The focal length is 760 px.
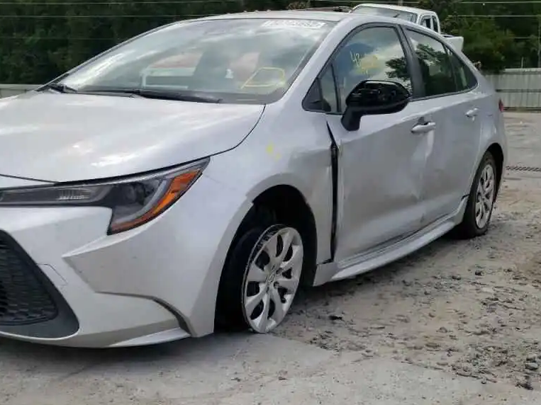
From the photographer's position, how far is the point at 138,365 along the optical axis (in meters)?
3.29

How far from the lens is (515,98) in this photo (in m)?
39.8

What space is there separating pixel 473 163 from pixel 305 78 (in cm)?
219

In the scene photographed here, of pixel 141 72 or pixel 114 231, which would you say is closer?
pixel 114 231

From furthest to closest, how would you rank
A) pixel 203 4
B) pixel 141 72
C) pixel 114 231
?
pixel 203 4 → pixel 141 72 → pixel 114 231

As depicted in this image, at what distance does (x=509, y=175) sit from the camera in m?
10.1

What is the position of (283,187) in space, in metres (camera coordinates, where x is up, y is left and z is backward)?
(0.07, -0.06, -3.61)

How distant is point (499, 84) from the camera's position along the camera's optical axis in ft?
132

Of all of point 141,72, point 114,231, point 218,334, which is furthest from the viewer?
point 141,72

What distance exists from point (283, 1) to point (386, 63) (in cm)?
5612

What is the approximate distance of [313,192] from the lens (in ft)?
12.4

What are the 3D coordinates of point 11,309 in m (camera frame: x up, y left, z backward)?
(-0.45, 1.08, -3.10)

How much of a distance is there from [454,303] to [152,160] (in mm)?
2169

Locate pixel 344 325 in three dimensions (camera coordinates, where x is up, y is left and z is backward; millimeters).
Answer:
(-641, -383, -3981)

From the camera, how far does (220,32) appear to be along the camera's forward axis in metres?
4.54

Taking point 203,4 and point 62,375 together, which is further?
point 203,4

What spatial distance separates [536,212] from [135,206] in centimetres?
522

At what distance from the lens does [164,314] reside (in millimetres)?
3170

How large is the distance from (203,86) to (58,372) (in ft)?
5.42

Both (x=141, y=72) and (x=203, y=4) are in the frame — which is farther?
(x=203, y=4)

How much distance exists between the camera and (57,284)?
2975 millimetres

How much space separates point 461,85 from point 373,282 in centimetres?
172

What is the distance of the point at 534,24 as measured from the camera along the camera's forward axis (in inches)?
2355
